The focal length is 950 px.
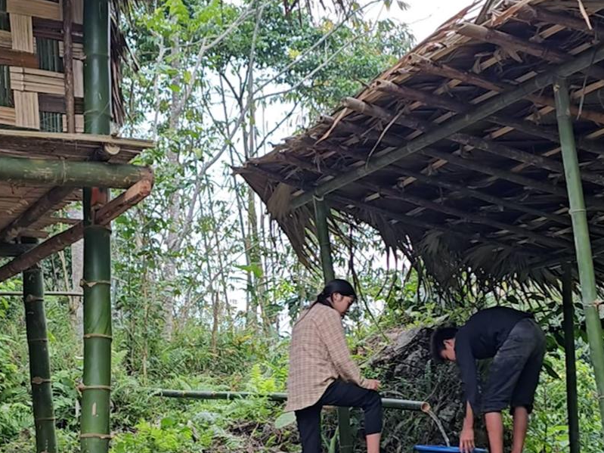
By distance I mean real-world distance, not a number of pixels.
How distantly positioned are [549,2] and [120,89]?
443 centimetres

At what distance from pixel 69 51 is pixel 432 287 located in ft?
14.0

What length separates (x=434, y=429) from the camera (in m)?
8.31

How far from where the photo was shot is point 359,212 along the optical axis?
25.3 ft

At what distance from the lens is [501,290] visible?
30.7 feet

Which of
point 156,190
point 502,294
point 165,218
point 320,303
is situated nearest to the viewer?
point 320,303

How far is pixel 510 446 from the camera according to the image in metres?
7.95

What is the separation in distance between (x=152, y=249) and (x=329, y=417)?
229 inches

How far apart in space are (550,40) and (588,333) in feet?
5.20

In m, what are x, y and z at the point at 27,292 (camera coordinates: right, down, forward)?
(-2.25, 0.55, 8.01)

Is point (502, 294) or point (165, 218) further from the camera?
point (165, 218)

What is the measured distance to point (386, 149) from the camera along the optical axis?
21.2ft

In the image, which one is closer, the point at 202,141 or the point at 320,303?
the point at 320,303

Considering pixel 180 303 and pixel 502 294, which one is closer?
pixel 502 294

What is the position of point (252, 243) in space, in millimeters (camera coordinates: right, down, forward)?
(-905, 315, 17587)

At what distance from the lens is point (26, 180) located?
222 inches

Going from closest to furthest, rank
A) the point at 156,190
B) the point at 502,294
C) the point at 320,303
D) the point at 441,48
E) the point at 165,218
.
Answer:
1. the point at 441,48
2. the point at 320,303
3. the point at 502,294
4. the point at 156,190
5. the point at 165,218

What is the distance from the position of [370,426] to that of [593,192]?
97.3 inches

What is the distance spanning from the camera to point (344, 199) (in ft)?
24.4

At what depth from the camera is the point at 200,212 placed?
2011 cm

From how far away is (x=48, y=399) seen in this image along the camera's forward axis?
780 centimetres

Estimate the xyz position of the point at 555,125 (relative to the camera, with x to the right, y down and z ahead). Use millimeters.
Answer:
(1582, -631, 5859)

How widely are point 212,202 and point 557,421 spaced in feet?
35.6
